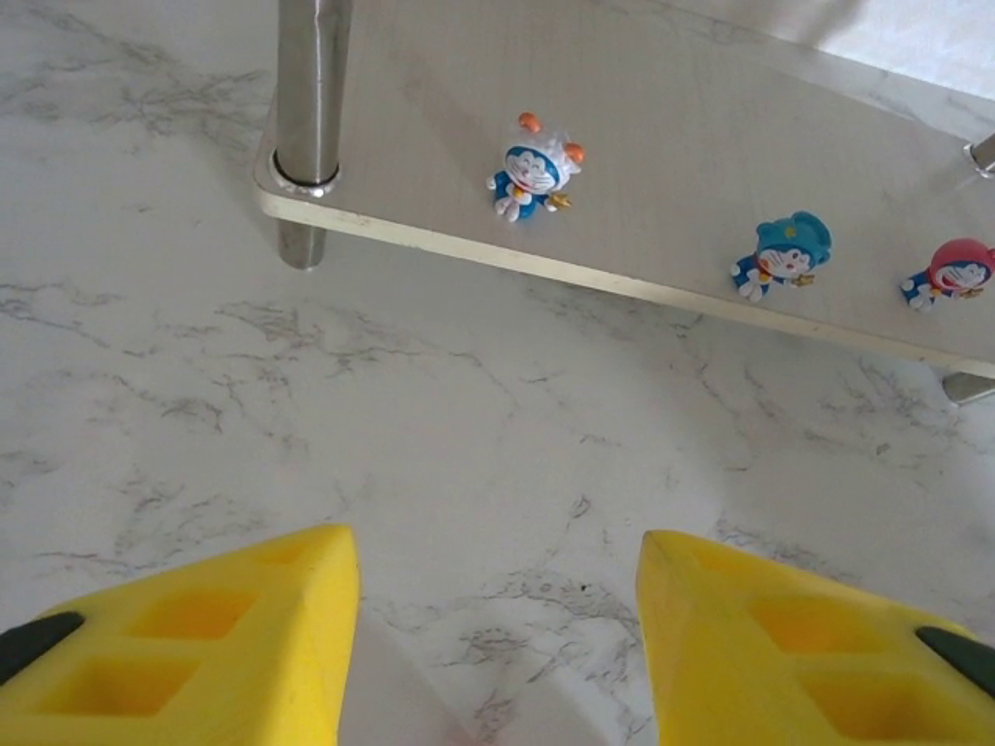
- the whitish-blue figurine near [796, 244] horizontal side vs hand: Right.
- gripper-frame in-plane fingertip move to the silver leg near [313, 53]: Left: 6.5 cm; up: 6.5 cm.
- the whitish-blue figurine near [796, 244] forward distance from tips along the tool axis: 20.8 cm.
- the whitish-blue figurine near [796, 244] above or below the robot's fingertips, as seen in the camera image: Above.
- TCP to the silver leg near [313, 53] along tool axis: 16.0 cm.
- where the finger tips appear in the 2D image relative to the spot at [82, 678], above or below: Above.
